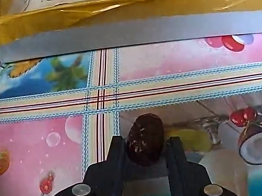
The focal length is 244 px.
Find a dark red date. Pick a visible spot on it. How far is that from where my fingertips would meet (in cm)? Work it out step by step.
Where the fingertips would meet: pixel (144, 147), depth ≈ 12.9 cm
Dark red date: pixel (145, 138), depth ≈ 11.8 cm
Forward = object depth - fingertip depth = 11.8 - 12.9 = -1.1 cm
Right of the fingertips ≈ 0.0 cm
Down from the fingertips ≈ -0.8 cm
Total distance = sqrt(forward^2 + right^2 + down^2) = sqrt((-1.1)^2 + 0.0^2 + (-0.8)^2) = 1.4 cm
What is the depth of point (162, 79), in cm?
16.1
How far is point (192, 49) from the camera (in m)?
0.175
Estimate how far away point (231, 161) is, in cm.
12.0
